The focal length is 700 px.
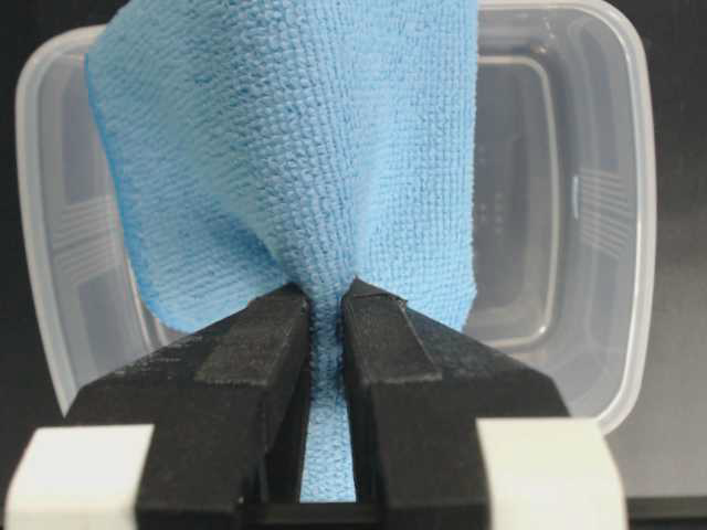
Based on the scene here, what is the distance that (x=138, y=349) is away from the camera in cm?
29.8

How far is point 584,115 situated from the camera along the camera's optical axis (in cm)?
26.7

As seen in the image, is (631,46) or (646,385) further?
(646,385)

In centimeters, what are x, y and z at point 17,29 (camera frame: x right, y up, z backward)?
(-13.4, 9.6, -28.9)

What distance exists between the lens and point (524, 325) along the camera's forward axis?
0.976 ft

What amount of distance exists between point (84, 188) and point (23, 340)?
0.082 m

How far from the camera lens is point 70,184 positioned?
26.9 centimetres

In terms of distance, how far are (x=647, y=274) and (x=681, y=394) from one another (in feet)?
0.315

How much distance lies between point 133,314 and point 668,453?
0.782 ft

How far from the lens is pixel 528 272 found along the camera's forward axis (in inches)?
11.56

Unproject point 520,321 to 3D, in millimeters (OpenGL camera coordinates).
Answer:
(76, -26, -297)

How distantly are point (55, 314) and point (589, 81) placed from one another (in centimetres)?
21.6

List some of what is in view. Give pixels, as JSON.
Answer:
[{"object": "light blue microfibre towel", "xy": [299, 166]}, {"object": "clear rectangular plastic container", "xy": [597, 221]}]

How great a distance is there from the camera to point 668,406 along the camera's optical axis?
0.988 feet

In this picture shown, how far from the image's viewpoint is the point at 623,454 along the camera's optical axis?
30.6cm

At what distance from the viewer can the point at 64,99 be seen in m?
0.259
